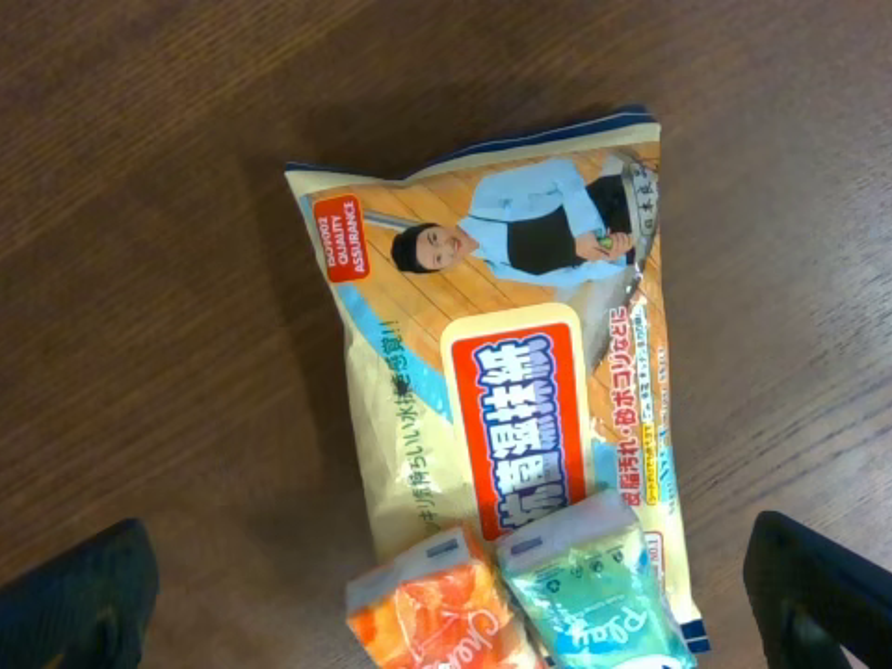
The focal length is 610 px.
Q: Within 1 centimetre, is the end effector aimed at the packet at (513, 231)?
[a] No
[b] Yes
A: a
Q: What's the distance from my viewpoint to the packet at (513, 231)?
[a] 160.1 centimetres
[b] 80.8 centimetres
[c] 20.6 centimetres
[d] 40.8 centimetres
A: c
